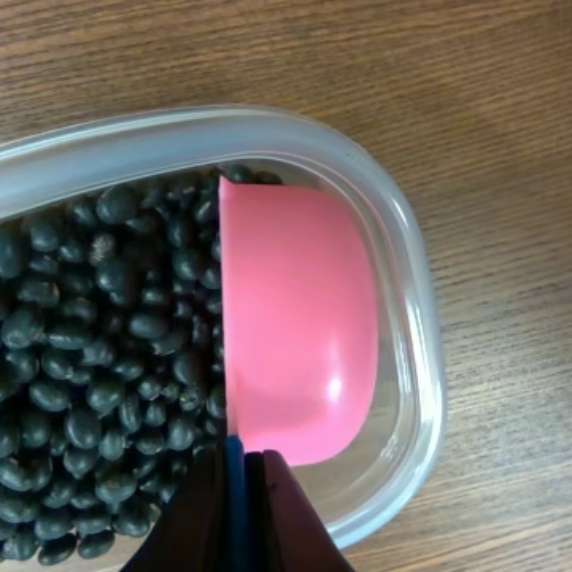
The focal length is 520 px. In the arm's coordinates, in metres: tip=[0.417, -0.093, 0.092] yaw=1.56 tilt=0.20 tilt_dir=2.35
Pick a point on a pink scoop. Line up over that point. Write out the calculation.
Pink scoop: pixel (296, 326)
Where the gripper would land: (229, 416)
Offset right in the picture ≈ 0.015 m
Offset up in the picture ≈ 0.019 m
Picture right, in the arm's axes = (cos(yaw), sin(yaw)) = (cos(1.56), sin(1.56)) = (0.011, 1.000)
Picture up, in the arm's axes = (-sin(yaw), cos(yaw)) = (-1.000, 0.011)
Move = offset right × picture right + offset up × picture up = 0.015 × (0.011, 1.000) + 0.019 × (-1.000, 0.011) = (-0.019, 0.015) m
New position = tip + move = (0.417, -0.093) + (-0.019, 0.015) = (0.398, -0.078) m
Distance to move = √((-0.019)² + 0.015²) = 0.024 m
Lined up already (within 0.02 m)? 0.024 ≥ 0.02, so no
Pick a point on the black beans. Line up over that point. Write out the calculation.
Black beans: pixel (10, 382)
Where the gripper would land: (229, 416)
Offset right in the picture ≈ -0.052 m
Offset up in the picture ≈ 0.001 m
Picture right, in the arm's axes = (cos(yaw), sin(yaw)) = (cos(1.56), sin(1.56)) = (0.011, 1.000)
Picture up, in the arm's axes = (-sin(yaw), cos(yaw)) = (-1.000, 0.011)
Move = offset right × picture right + offset up × picture up = -0.052 × (0.011, 1.000) + 0.001 × (-1.000, 0.011) = (-0.002, -0.052) m
New position = tip + move = (0.417, -0.093) + (-0.002, -0.052) = (0.415, -0.145) m
Distance to move = √((-0.002)² + (-0.052)²) = 0.052 m
Lined up already (within 0.02 m)? 0.052 ≥ 0.02, so no
